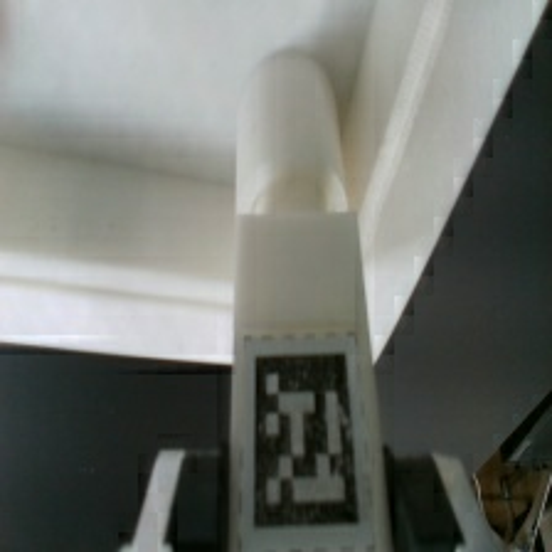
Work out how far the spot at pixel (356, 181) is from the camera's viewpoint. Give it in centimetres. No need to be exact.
about 12 centimetres
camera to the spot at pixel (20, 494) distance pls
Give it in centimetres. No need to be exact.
about 27 centimetres
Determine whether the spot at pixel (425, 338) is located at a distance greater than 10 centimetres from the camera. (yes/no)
yes
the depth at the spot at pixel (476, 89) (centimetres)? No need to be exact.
about 10 centimetres
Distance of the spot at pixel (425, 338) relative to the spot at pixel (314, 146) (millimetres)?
about 127 millimetres
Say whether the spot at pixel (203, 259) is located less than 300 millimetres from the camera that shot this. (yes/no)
yes
